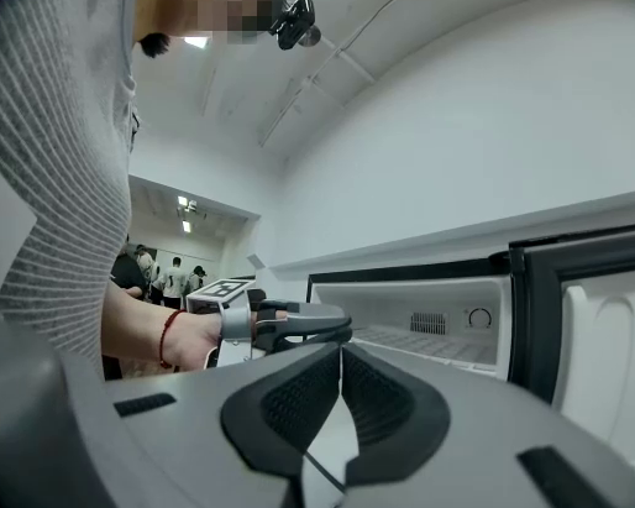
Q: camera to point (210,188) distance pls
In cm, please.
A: 215.2 centimetres.
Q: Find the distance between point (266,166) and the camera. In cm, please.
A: 261.3 centimetres.
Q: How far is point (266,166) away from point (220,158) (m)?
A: 0.658 metres.
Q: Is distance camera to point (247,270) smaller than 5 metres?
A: Yes.
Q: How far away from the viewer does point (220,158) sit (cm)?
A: 224.9 centimetres.
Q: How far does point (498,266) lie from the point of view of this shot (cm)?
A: 14.5 centimetres.
